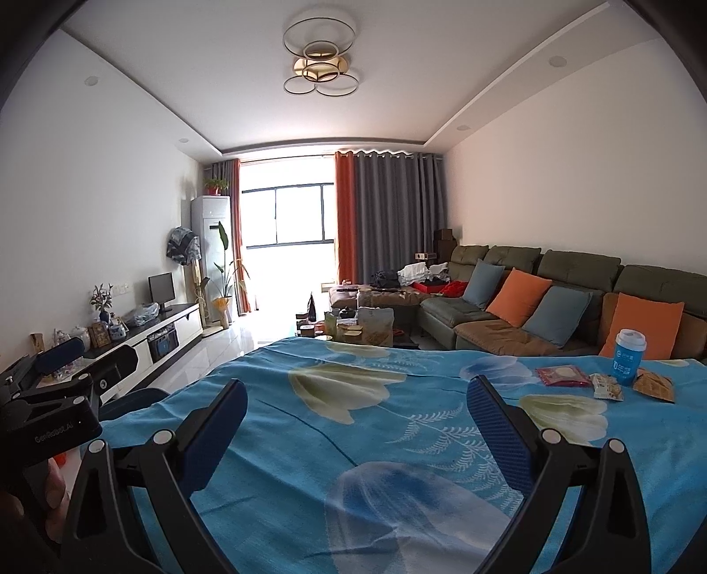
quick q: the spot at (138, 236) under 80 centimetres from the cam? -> No.
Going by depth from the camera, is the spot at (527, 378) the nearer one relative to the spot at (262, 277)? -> Yes.
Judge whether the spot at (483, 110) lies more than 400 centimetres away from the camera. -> No.
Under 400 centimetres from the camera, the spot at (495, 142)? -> Yes.
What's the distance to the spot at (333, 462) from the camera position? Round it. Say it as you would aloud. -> Twenty-one centimetres.
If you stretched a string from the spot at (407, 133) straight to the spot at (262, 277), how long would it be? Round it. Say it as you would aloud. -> Two hundred eighty centimetres.
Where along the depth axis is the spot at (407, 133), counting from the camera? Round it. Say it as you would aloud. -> Two hundred eighty-three centimetres.
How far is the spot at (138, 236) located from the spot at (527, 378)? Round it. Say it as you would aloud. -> Two hundred eighty-seven centimetres.
